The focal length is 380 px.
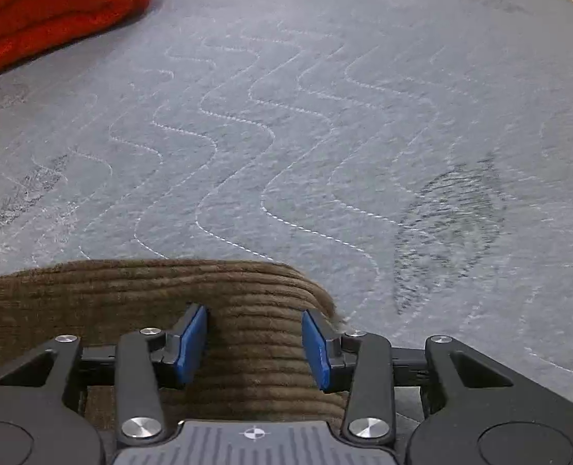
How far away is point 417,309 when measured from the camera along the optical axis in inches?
8.88

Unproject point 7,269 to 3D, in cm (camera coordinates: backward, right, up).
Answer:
(-28.7, -25.3, -3.5)

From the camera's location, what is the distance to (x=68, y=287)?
0.153 metres

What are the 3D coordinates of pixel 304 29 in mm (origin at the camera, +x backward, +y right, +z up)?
(-461, 28, 266)

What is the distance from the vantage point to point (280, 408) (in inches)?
5.44

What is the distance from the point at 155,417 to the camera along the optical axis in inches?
2.37

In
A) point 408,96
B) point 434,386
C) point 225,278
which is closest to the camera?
point 434,386

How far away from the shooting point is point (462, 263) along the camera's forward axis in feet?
0.786

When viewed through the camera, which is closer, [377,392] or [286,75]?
[377,392]

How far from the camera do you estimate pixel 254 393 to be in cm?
13.9

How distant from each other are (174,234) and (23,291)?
139 millimetres

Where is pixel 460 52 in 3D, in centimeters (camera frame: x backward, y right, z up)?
(-39.3, 21.1, 21.2)

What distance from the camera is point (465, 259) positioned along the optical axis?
0.240 meters

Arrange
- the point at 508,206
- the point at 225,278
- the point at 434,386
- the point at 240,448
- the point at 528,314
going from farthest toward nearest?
the point at 508,206 > the point at 528,314 > the point at 225,278 > the point at 434,386 > the point at 240,448

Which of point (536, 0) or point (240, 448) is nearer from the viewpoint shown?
point (240, 448)

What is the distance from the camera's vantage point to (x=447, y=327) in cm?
21.6

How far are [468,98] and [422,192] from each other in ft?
0.471

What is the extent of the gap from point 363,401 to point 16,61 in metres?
0.889

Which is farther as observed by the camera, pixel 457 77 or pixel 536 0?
pixel 536 0

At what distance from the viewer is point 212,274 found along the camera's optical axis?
0.487 ft

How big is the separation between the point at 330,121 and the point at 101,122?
0.259 m

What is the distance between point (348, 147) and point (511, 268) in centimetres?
16.2

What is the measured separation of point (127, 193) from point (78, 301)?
0.187 m
